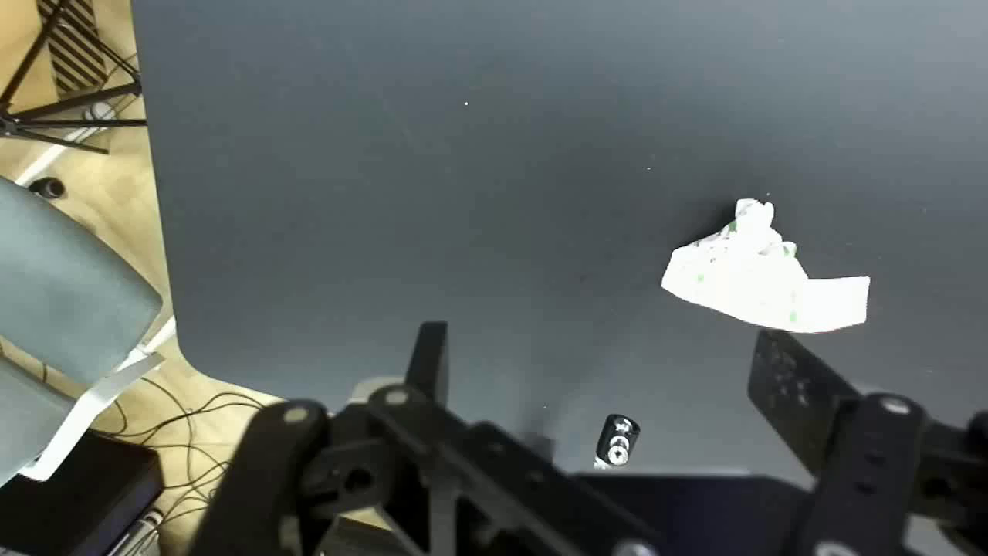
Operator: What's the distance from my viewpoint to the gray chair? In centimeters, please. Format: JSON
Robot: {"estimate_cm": 130.9}
